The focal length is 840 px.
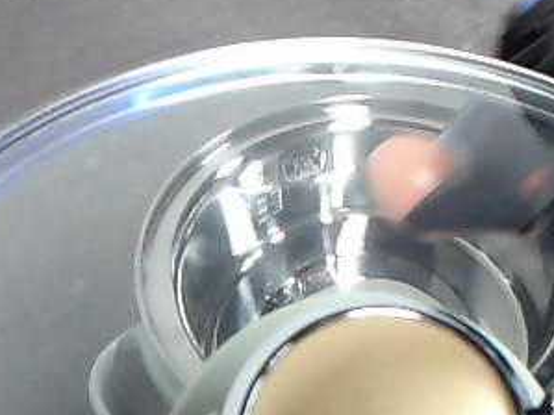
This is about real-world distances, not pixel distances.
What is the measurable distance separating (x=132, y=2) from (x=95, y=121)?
0.65 metres

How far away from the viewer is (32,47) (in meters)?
0.78

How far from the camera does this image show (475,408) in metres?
0.10

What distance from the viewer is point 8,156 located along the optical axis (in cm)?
19.0

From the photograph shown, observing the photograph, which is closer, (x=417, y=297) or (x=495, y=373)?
(x=495, y=373)

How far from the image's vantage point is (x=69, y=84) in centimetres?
74.3

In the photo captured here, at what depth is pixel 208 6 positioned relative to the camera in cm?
80.2

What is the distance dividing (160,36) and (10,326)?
342mm

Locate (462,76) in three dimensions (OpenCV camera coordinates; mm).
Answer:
(45, -32, 203)

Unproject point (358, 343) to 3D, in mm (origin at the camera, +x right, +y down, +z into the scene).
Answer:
(11, 18, 111)

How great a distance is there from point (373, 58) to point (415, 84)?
0.49 inches

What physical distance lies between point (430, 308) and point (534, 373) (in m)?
0.17

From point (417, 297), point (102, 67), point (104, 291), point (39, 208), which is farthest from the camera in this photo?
point (102, 67)

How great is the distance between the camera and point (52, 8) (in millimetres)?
818

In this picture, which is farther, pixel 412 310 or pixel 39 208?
pixel 39 208

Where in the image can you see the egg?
(404, 171)

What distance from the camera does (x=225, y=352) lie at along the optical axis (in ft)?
0.43

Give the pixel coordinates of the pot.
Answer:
[238,239]

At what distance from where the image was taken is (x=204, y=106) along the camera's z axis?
0.660 ft
